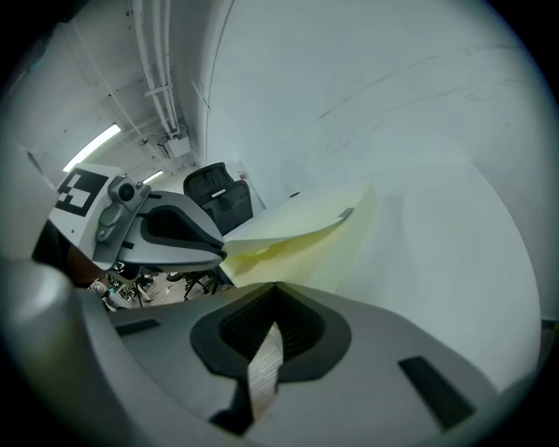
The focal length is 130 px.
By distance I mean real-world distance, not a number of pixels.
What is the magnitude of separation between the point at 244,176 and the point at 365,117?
4.608 feet

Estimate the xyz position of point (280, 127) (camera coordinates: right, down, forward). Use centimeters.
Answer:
(0.4, -56.7, 70.2)

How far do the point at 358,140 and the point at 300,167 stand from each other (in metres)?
0.393

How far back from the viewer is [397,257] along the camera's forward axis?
0.463 feet

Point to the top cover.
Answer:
(289,223)

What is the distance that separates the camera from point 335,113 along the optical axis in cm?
43.4

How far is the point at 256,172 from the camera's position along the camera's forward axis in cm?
128.5

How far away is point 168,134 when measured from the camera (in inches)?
83.44

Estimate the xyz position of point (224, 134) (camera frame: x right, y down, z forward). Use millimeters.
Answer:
(-702, -1071, 1409)

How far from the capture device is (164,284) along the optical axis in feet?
7.400

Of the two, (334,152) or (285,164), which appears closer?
(334,152)

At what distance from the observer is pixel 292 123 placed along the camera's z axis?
0.628 meters

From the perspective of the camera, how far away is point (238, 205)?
0.921 m

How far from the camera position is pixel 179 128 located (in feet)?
7.035

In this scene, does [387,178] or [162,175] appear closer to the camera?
[387,178]

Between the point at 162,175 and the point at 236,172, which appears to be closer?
the point at 236,172

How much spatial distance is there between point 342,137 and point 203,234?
0.615m

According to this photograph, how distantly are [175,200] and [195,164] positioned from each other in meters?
6.000
